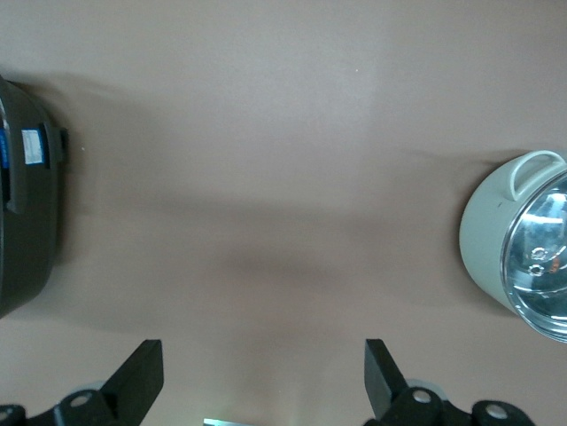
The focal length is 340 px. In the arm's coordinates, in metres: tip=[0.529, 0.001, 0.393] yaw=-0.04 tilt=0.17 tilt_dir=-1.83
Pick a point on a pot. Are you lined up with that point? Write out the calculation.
Pot: at (487, 240)
Where the gripper would land: (288, 192)
Gap right in the picture ~ 0.271 m
Gap up in the picture ~ -0.053 m
Picture right, in the arm's axes = (cos(yaw), sin(yaw)) = (cos(-0.04), sin(-0.04)) = (0.999, -0.040)
Picture up, in the arm's axes = (-sin(yaw), cos(yaw)) = (0.040, 0.999)
Move = gap right * picture right + gap up * picture up = 0.271 * (0.999, -0.040) + (-0.053) * (0.040, 0.999) = (0.269, -0.064) m
New position = tip + move = (0.529, 0.001) + (0.269, -0.064) = (0.798, -0.063) m
Distance to move = sqrt(0.269**2 + (-0.064)**2) = 0.277 m
Lined up (within 0.02 m)? 0.277 >= 0.02, so no
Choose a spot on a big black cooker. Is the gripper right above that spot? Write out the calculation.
Big black cooker: at (27, 231)
Where the gripper would land: (288, 192)
Gap right in the picture ~ -0.348 m
Gap up in the picture ~ -0.024 m
Picture right, in the arm's axes = (cos(yaw), sin(yaw)) = (cos(-0.04), sin(-0.04)) = (0.999, -0.040)
Picture up, in the arm's axes = (-sin(yaw), cos(yaw)) = (0.040, 0.999)
Move = gap right * picture right + gap up * picture up = -0.348 * (0.999, -0.040) + (-0.024) * (0.040, 0.999) = (-0.349, -0.010) m
New position = tip + move = (0.529, 0.001) + (-0.349, -0.010) = (0.180, -0.009) m
Distance to move = sqrt((-0.349)**2 + (-0.010)**2) = 0.349 m
Lined up (within 0.02 m)? 0.349 >= 0.02, so no
